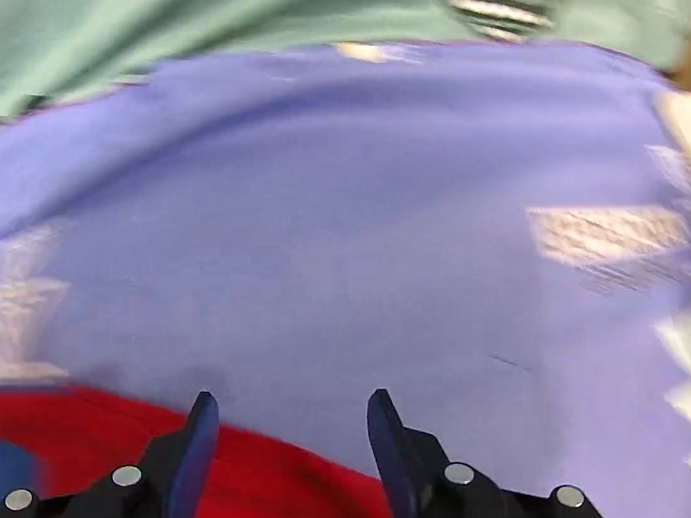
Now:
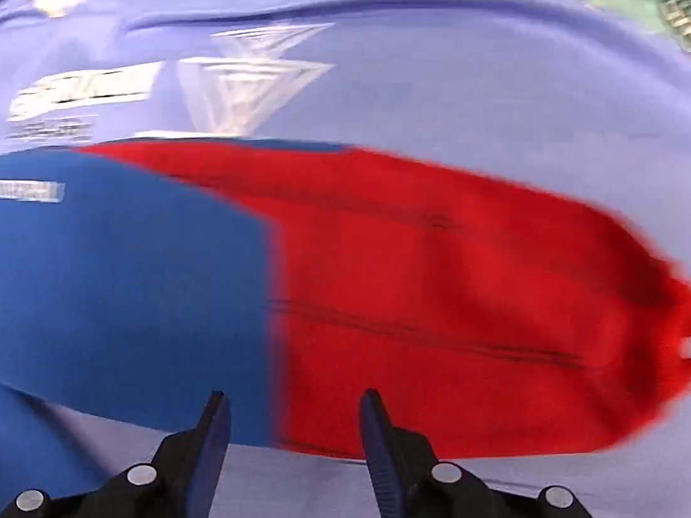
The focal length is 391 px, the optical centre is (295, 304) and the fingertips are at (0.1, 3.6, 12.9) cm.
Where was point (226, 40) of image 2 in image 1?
[2, 263]
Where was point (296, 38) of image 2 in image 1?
[51, 248]
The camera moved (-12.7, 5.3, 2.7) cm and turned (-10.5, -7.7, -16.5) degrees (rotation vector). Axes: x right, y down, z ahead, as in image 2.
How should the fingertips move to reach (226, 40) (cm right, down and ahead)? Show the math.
Match in image 1: (2, 263)
Lens distortion: too large to triangulate
Depth ≈ 23.9 cm
Right of the camera ≈ -5.1 cm
Down from the camera ≈ -19.7 cm
From the fingertips = (right, down, depth) − fingertips = (-5.1, -19.7, 23.9) − (0.1, 3.6, 12.9) = (-5.2, -23.3, 11.0) cm
If I closed now, would that point be between the fingertips? no
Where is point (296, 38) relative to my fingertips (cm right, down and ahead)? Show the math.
Match in image 1: (51, 248)
Lens distortion: too large to triangulate
Depth ≈ 22.7 cm
Right of the camera ≈ 0.0 cm
Down from the camera ≈ -18.6 cm
From the fingertips = (right, down, depth) − fingertips = (0.0, -18.6, 22.7) − (0.1, 3.6, 12.9) = (-0.1, -22.2, 9.8) cm
If I closed now, would that point be between the fingertips? no
